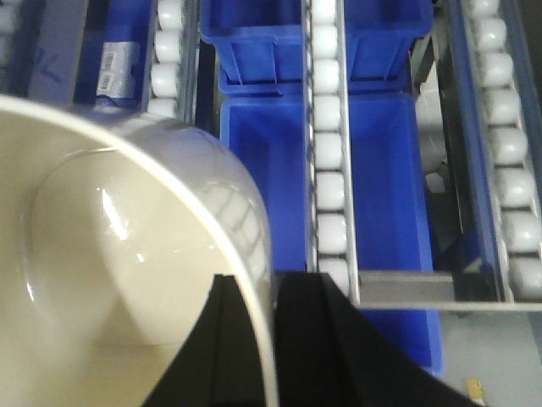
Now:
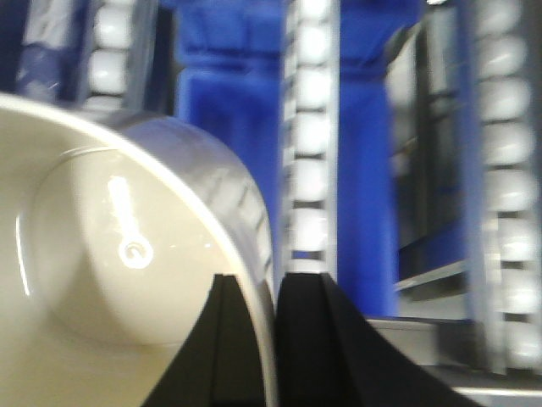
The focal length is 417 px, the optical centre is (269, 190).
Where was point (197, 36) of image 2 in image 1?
[233, 69]
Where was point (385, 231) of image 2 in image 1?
[419, 231]
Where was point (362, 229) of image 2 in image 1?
[399, 235]
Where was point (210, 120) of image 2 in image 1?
[249, 147]
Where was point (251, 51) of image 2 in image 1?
[281, 79]
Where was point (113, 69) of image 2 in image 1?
[164, 77]
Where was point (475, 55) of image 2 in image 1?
[465, 40]
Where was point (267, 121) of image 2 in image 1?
[301, 144]
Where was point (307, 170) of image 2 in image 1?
[323, 143]
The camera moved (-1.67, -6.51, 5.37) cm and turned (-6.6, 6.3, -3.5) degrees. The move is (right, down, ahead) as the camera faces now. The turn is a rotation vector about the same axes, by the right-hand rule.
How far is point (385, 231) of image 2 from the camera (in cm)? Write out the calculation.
Same point in image 1: (419, 231)
Lens distortion: small
Without the rotation = (419, 231) rotated by (6.6, -6.3, 3.5) degrees = (367, 190)
Parallax in y = 190 - 231 = -41 px
Pixels from centre = 190 - 190 = 0 px
Depth = (focal length * move down - pixels from centre * move ahead) / parallax = (417 * (-6.51) - 0 * 5.37) / (-41) = (-2714.67 - 0) / (-41) = -2714.67 / (-41) = 66.2 cm
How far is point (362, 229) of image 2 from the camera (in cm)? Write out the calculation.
Same point in image 1: (399, 235)
Lens distortion: small
Without the rotation = (399, 235) rotated by (6.6, -6.3, 3.5) degrees = (348, 192)
Parallax in y = 192 - 229 = -37 px
Pixels from centre = 192 - 190 = 2 px
Depth = (focal length * move down - pixels from centre * move ahead) / parallax = (417 * (-6.51) - 2 * 5.37) / (-37) = (-2714.67 - 10.74) / (-37) = -2725.41 / (-37) = 73.7 cm
